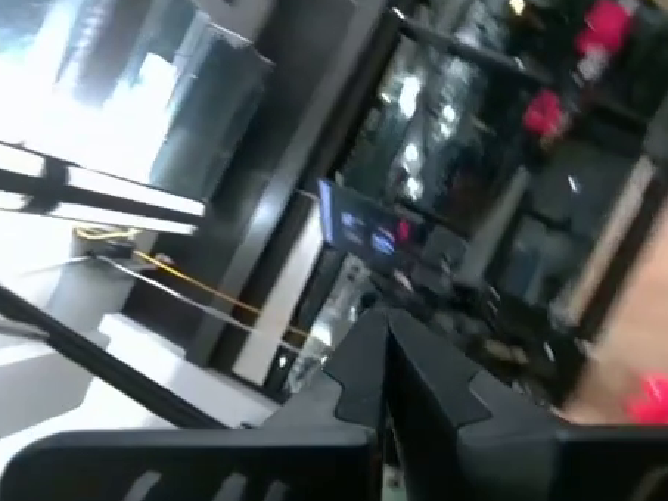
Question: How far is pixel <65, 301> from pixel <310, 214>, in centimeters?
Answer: Approx. 171.4 centimeters

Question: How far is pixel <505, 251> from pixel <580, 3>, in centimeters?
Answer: Approx. 240.6 centimeters

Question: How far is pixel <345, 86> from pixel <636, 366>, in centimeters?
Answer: Approx. 307.7 centimeters

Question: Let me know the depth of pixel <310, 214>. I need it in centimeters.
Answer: Approx. 343.0 centimeters

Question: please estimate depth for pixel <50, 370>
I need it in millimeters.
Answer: Approx. 2804 millimeters

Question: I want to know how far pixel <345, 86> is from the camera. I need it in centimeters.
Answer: Approx. 333.8 centimeters

